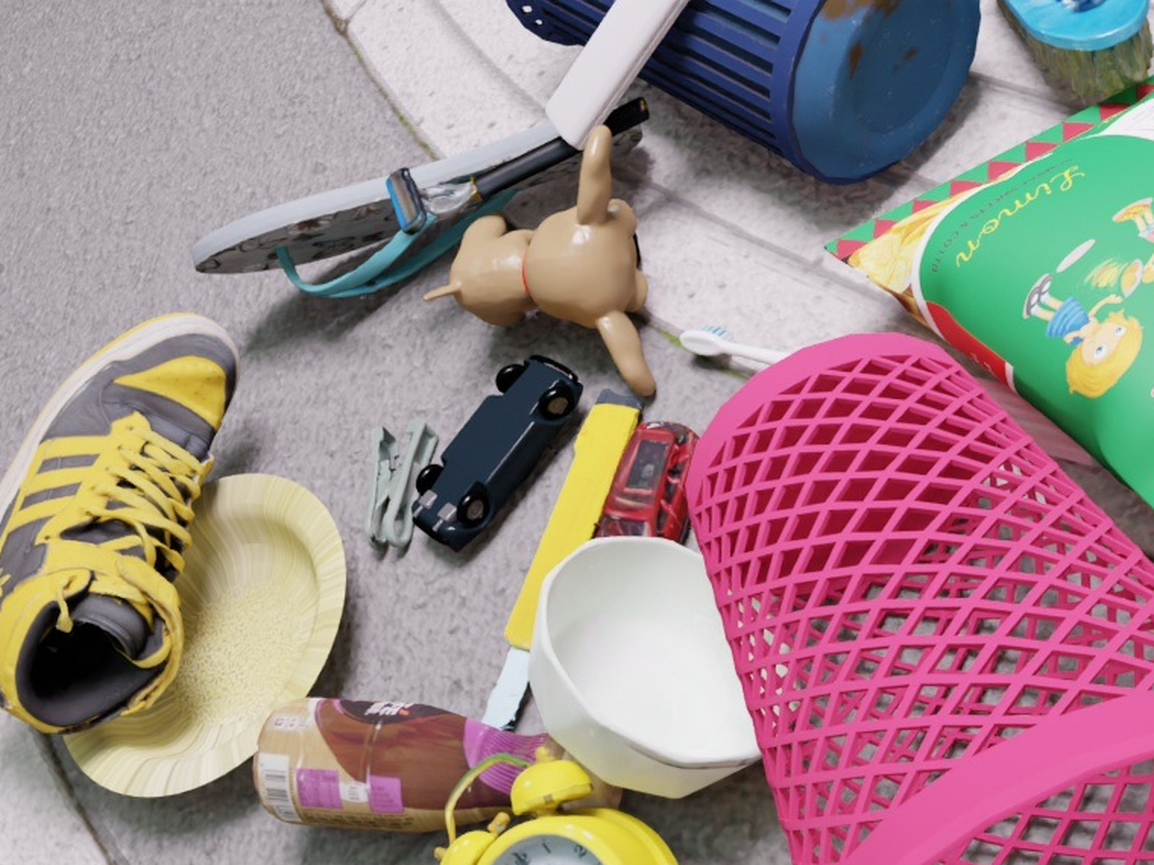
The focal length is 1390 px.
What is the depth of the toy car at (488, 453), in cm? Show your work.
Edges: (562, 363), (427, 535)
Actual size across the line of sight ≈ 11.3 cm
Size in the image = √((562 - 427)² + (535 - 363)²) = 219 px
Distance = focal length · actual size / size in the image = 1390 · 11.3 / 219 = 71.7 cm
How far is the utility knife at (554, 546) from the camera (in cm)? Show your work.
Edges: (621, 393), (488, 725)
Actual size across the line of sight ≈ 17.6 cm
Size in the image = √((621 - 488)² + (725 - 393)²) = 358 px
Distance = focal length · actual size / size in the image = 1390 · 17.6 / 358 = 68.3 cm
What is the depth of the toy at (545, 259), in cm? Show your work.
Edges: (605, 124), (650, 398)
Actual size across the line of sight ≈ 14.5 cm
Size in the image = √((650 - 605)² + (398 - 124)²) = 278 px
Distance = focal length · actual size / size in the image = 1390 · 14.5 / 278 = 72.5 cm
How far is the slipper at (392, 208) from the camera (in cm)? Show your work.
Edges: (196, 270), (641, 134)
Actual size across the line of sight ≈ 26.9 cm
Size in the image = √((641 - 196)² + (270 - 134)²) = 465 px
Distance = focal length · actual size / size in the image = 1390 · 26.9 / 465 = 80.4 cm
